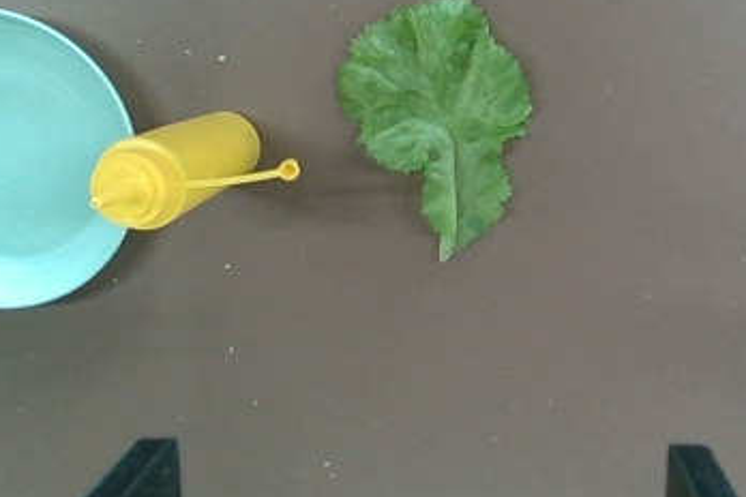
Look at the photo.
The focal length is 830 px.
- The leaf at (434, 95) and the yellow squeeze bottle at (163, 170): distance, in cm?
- I get 19 cm.
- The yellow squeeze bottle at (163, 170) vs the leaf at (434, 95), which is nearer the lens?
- It's the yellow squeeze bottle.
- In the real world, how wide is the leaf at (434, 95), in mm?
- 106 mm or so.
